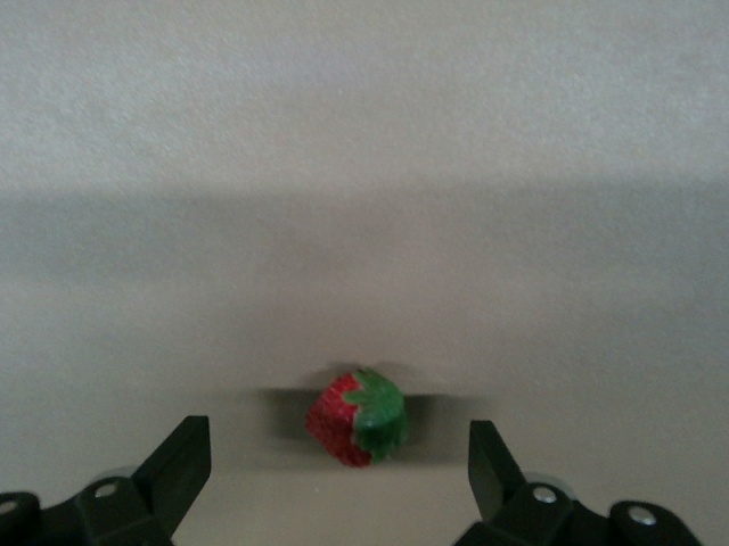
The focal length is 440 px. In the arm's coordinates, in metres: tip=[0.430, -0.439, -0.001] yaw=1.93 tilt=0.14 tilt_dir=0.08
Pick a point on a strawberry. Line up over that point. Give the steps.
Strawberry: pixel (358, 420)
Spot straight below the gripper: (340, 444)
Error right in the image ≈ 0.007 m
Error up in the image ≈ 0.020 m
Image right, in the arm's axes = (cos(yaw), sin(yaw)) = (cos(1.93), sin(1.93)) = (-0.352, 0.936)
Image up, in the arm's axes = (-sin(yaw), cos(yaw)) = (-0.936, -0.352)
Move = error right × image right + error up × image up = 0.007 × (-0.352, 0.936) + 0.020 × (-0.936, -0.352) = (-0.021, 0.000) m
Target = tip + move = (0.430, -0.439) + (-0.021, 0.000) = (0.409, -0.439) m
Length of the move = √((-0.021)² + 0.000²) = 0.021 m
Lined up before moving (within 0.02 m)? 0.021 ≥ 0.02, so no
